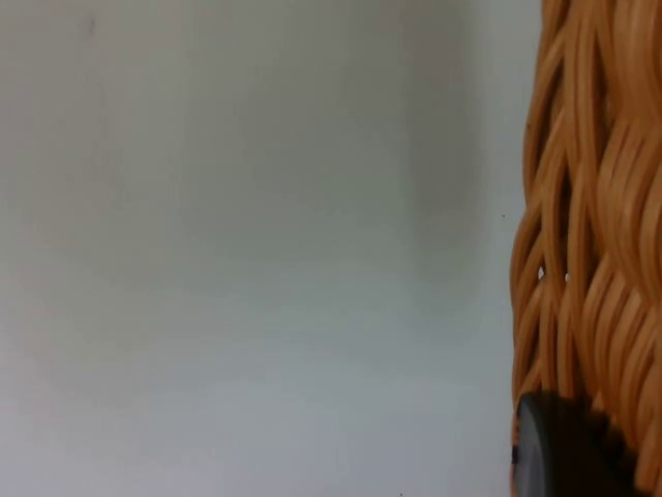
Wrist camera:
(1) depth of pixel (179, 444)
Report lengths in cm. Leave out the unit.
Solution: 26.7
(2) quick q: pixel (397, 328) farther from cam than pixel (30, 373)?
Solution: Yes.
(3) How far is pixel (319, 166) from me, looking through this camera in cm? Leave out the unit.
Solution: 27.4
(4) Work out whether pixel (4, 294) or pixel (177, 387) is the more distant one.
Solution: pixel (177, 387)
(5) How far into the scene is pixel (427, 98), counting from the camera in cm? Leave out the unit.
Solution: 29.2
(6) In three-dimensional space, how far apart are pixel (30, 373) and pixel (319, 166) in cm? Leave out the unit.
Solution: 13.9
